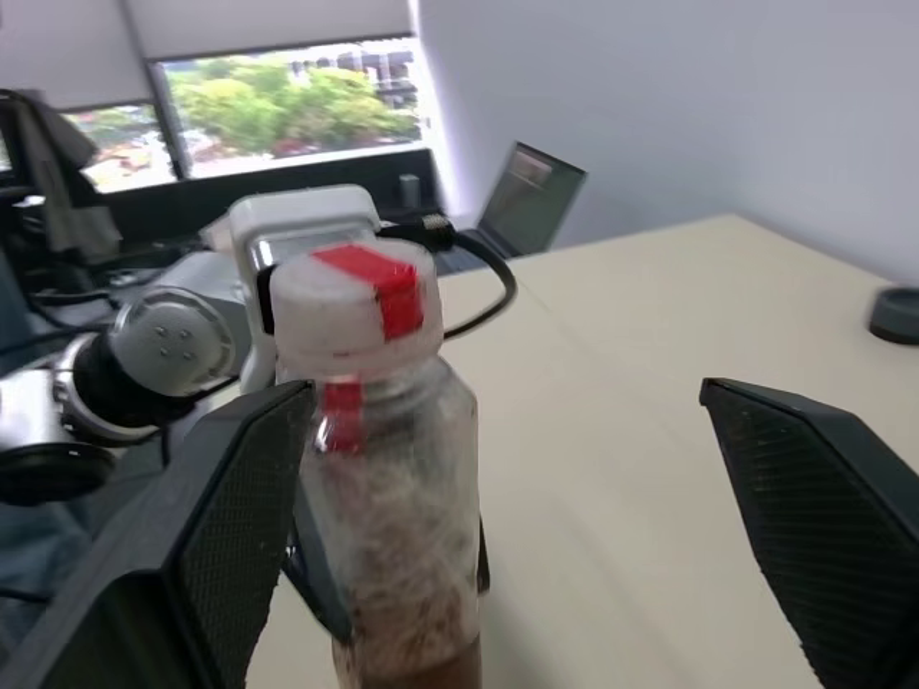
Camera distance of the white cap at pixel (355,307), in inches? 4 inches
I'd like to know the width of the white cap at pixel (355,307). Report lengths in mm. 36 millimeters
